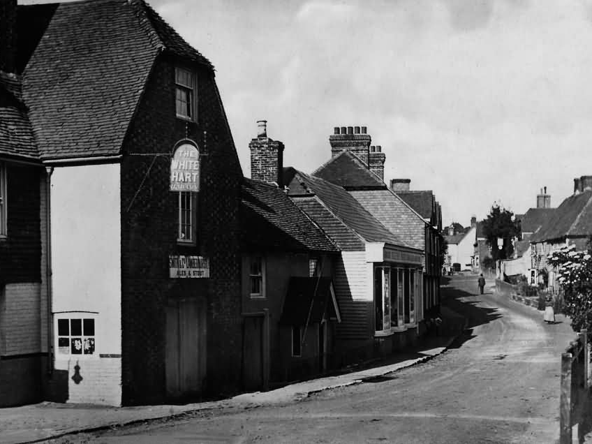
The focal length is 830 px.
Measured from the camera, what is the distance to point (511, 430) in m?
15.8

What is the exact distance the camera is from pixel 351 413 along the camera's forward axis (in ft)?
58.9

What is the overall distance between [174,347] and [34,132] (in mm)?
6237

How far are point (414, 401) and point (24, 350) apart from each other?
9.14 metres

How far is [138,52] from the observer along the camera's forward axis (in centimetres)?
2076

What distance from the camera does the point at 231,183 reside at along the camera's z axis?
78.9ft

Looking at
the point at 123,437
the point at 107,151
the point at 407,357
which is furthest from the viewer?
the point at 407,357

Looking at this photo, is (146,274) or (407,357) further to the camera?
(407,357)

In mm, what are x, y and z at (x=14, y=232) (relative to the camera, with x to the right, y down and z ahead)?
(-6282, 242, 18737)

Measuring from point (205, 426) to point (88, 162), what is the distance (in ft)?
22.9

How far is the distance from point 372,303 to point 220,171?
13.0m

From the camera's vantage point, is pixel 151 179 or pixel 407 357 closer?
pixel 151 179

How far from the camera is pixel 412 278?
4165cm

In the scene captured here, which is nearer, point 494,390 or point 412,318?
point 494,390

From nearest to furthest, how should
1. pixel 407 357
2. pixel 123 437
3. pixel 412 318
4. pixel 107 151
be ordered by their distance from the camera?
1. pixel 123 437
2. pixel 107 151
3. pixel 407 357
4. pixel 412 318

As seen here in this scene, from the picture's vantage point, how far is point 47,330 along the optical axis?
19474mm

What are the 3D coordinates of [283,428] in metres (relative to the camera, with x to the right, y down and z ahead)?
(-0.24, 3.87, 15.62)

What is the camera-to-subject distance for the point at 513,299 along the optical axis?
219ft

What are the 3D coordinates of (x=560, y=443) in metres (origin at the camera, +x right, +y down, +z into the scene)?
(4.12, 3.45, 12.86)

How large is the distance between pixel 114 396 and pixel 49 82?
26.0ft

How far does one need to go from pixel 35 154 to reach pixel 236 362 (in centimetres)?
847

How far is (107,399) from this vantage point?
61.9 ft

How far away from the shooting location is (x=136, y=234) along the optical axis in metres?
19.7
